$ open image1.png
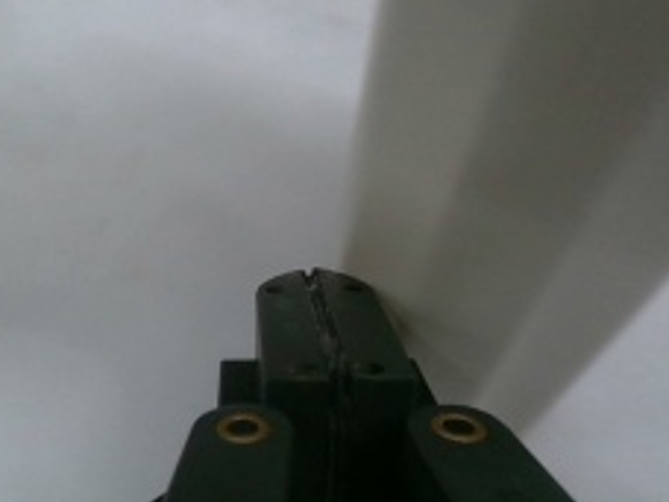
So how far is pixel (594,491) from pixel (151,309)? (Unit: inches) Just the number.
3.9
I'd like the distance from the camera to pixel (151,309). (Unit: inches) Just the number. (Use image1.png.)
5.6
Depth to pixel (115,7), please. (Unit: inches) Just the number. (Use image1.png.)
8.2
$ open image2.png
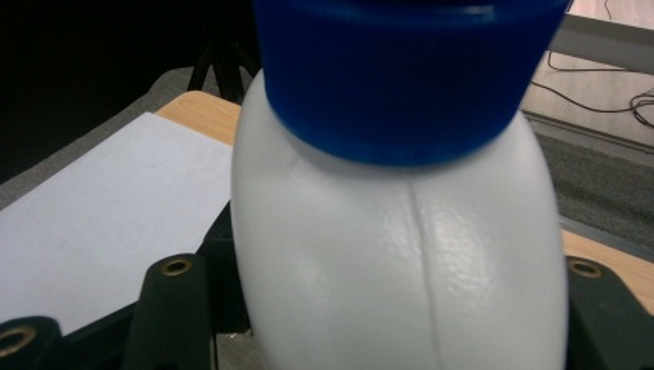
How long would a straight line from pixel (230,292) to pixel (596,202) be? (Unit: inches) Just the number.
56.4
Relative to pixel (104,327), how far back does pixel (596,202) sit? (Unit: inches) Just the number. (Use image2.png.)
42.4
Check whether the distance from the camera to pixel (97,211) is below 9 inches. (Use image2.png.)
Nope
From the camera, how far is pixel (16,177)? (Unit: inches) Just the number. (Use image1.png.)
6.4
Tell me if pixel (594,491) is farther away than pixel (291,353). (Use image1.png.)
Yep
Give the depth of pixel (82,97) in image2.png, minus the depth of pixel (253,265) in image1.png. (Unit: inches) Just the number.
38.4
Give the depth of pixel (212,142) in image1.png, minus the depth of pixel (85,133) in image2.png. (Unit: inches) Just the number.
-40.1
